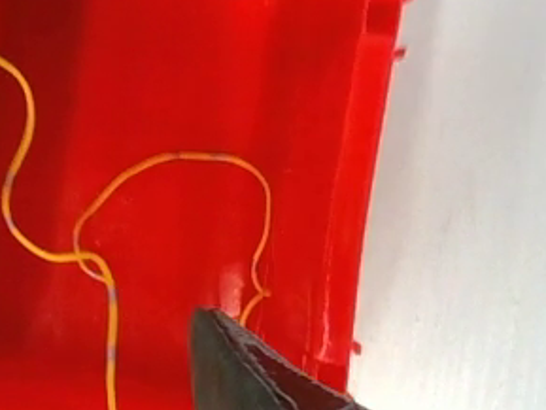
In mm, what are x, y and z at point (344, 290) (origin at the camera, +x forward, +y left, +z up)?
(212, -16, -21)

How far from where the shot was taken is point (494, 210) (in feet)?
0.963

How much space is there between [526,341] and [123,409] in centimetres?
13.6

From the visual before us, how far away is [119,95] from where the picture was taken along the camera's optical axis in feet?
0.896

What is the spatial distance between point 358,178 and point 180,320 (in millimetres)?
99

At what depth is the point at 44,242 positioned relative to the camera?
27.2 centimetres

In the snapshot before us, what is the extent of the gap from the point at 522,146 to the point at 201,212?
105 millimetres

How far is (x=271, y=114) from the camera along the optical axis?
0.902 ft

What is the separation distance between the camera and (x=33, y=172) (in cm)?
27.0

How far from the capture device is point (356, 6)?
21.1 centimetres

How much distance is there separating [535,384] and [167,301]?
12.5 centimetres

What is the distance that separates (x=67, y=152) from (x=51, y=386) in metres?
0.079

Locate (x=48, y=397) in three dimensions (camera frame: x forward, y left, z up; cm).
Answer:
(25.0, 7.1, -6.1)

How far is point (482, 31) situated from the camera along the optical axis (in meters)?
0.289

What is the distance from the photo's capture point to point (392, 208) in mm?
289

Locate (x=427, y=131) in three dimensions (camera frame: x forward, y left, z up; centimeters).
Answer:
(28.9, -4.8, 2.4)

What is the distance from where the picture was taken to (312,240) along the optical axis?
0.223 metres
